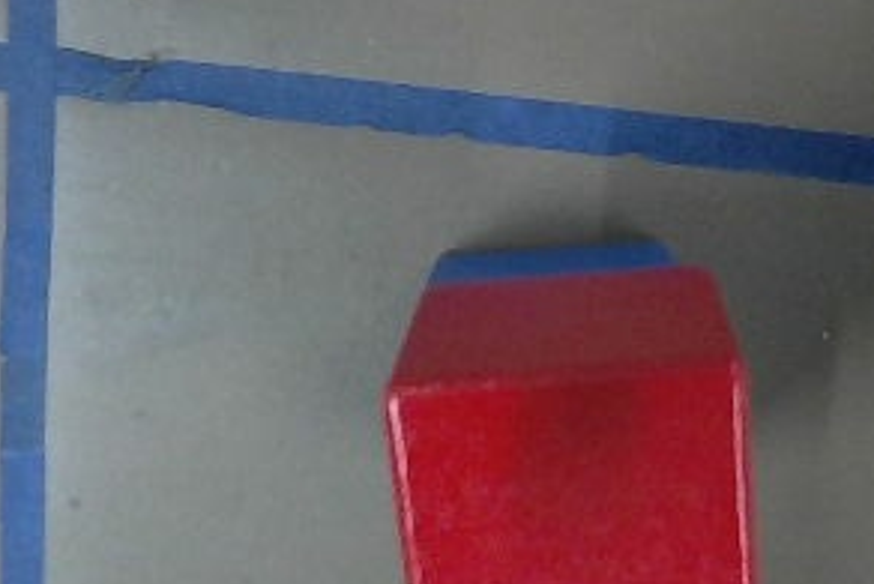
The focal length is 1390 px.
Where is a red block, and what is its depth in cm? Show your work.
Location: (573, 516)
Endpoints: (392, 475), (751, 459)
Size in the image = sqrt((751 - 392)**2 + (475 - 459)**2) = 359 px
Real size ~ 4.9 cm
Depth = focal length * real size / size in the image = 1390 * 4.9 / 359 = 19.0 cm
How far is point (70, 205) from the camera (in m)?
0.286
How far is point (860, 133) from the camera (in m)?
0.272
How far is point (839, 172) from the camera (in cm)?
27.4
